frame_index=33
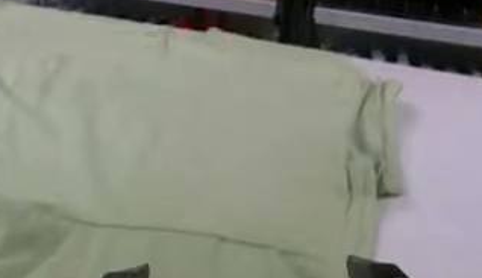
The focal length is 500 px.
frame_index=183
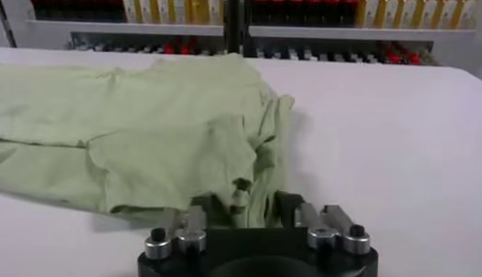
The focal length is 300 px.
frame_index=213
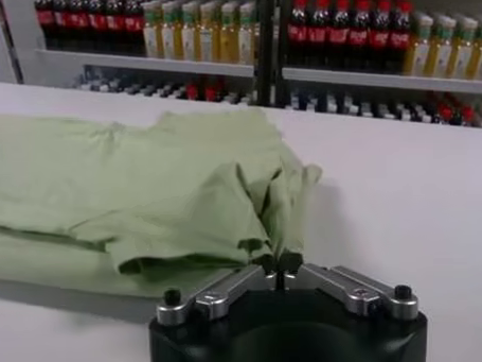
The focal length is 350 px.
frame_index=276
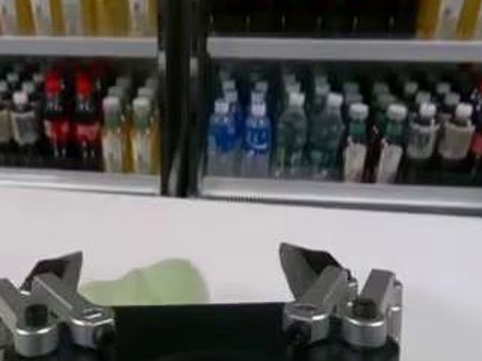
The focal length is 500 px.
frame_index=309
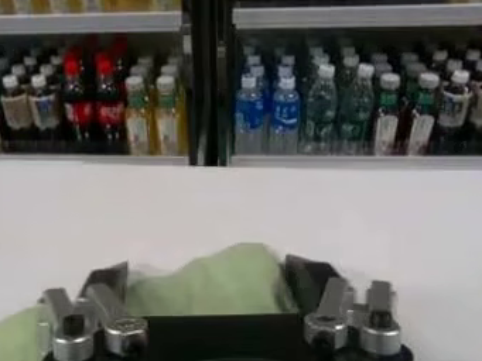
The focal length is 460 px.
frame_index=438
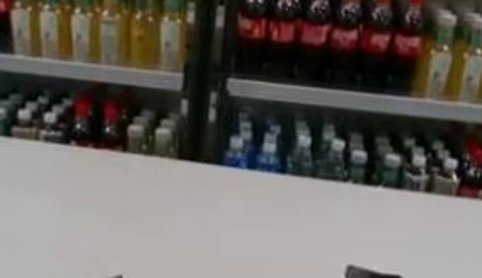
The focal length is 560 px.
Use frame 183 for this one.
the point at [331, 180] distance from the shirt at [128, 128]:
23 centimeters.
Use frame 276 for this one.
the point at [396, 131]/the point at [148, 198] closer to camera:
The point at [148, 198].
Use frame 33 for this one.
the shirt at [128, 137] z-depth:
39 centimeters.
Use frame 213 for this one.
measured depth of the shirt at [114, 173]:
41 centimeters.
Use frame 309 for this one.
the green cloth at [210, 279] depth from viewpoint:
22 centimeters.
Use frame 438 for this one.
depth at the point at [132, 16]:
134 centimeters.
